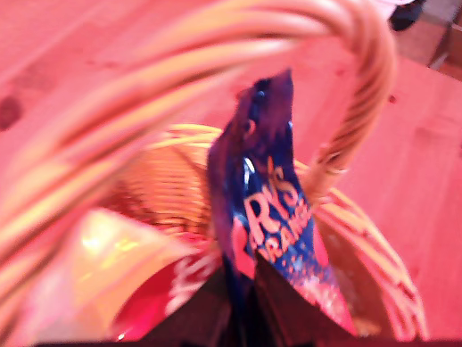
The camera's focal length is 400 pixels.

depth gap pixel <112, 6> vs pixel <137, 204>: 18 cm
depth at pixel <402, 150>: 40 cm
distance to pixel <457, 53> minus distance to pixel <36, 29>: 97 cm
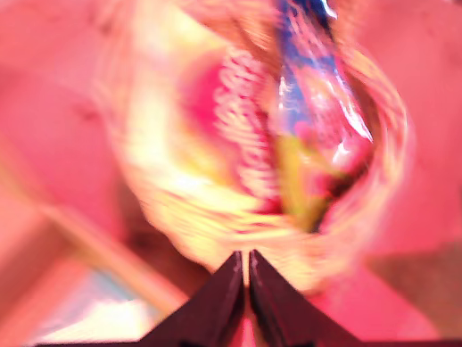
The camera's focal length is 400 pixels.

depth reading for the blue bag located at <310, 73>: 22 cm
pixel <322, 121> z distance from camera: 22 cm
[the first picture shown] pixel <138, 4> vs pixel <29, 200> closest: Pixel <29, 200>
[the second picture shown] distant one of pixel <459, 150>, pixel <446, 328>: Pixel <459, 150>
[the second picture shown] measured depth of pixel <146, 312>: 31 cm
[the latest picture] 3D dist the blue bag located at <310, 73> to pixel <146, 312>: 21 cm
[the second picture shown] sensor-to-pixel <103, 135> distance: 40 cm
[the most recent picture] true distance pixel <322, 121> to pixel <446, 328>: 21 cm
